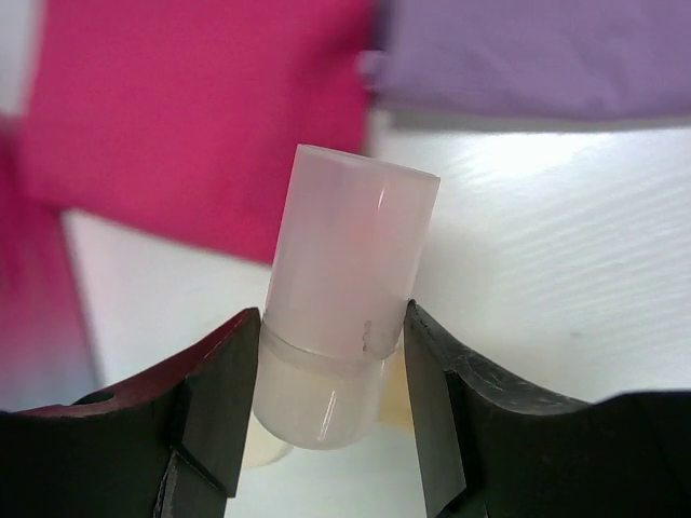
Point to an upright frosted bottle, then give the depth in inches.
=> (346, 292), 5.1in
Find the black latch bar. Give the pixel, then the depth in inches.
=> Can't see any black latch bar
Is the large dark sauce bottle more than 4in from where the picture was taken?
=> Not in this picture
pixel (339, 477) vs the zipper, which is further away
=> Not in this picture
